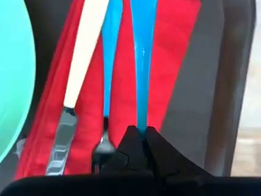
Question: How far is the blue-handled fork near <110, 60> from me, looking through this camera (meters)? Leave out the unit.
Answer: 0.176

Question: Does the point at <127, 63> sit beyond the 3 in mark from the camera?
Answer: Yes.

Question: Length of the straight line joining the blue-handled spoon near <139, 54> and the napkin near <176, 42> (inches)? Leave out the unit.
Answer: 4.0

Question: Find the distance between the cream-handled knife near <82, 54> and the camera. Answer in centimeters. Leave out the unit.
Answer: 16.7

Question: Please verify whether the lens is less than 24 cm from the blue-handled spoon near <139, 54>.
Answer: Yes.

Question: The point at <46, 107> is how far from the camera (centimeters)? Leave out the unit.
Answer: 16.9

